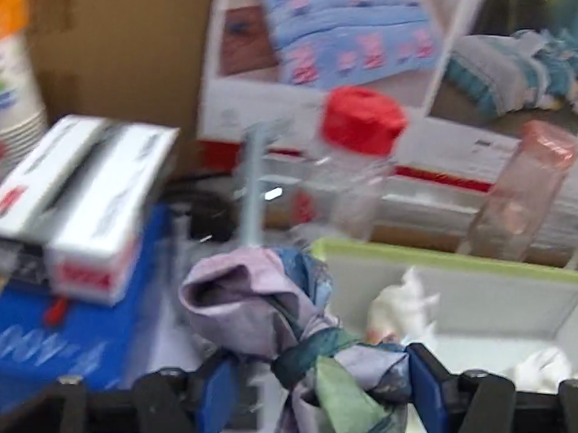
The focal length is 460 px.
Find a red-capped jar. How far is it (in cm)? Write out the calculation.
Pixel: (337, 195)
Endpoints: (324, 235), (372, 90)
Size in pixels = sqrt((372 - 324)^2 + (235 - 90)^2) = 153 px
Real size ≈ 10.8 cm
Distance from the camera = focal length * real size / size in pixels = 460 * 10.8 / 153 = 32.5 cm
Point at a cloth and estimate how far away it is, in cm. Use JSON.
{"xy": [348, 394], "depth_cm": 11.9}
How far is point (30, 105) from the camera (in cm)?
32.3
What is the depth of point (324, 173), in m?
0.31
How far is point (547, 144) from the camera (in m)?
0.33
